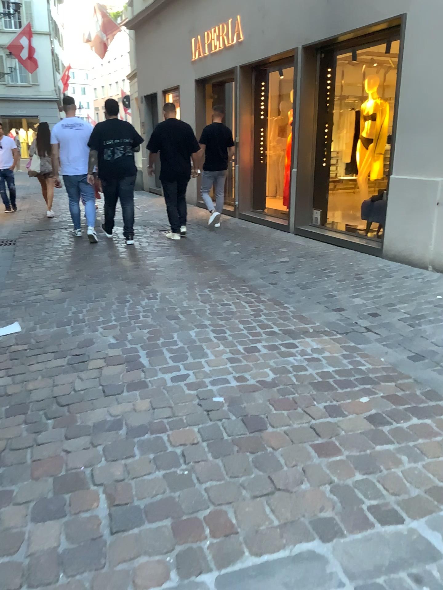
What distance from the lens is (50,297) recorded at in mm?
4129

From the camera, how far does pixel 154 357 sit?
2.87 meters

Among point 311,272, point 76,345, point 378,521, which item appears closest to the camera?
point 378,521

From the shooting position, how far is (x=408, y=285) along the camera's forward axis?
4344 millimetres

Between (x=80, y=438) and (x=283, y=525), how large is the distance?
3.10 feet

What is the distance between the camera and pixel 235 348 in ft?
9.82

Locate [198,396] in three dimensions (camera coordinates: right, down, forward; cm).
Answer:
(-11, 53, 240)

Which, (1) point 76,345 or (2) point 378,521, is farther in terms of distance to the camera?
(1) point 76,345

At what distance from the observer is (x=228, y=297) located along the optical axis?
13.3ft

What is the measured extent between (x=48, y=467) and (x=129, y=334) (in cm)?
140

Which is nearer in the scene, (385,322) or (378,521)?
(378,521)

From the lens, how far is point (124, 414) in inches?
88.4

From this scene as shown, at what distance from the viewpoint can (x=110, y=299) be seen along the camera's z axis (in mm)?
4004

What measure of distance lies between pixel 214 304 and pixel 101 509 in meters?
2.32

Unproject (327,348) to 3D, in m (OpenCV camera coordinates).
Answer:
(0.66, 0.37, 3.04)

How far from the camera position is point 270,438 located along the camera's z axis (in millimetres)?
2053

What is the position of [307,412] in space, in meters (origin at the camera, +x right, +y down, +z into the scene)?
(0.40, 0.57, 2.25)

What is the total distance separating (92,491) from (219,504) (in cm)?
46

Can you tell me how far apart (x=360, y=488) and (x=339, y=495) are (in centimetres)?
9

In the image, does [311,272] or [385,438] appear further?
[311,272]

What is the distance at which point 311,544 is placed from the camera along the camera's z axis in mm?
1515

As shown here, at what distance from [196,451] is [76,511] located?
0.50 m

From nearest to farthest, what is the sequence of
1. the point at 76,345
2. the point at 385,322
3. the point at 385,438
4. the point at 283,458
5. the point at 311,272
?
the point at 283,458
the point at 385,438
the point at 76,345
the point at 385,322
the point at 311,272
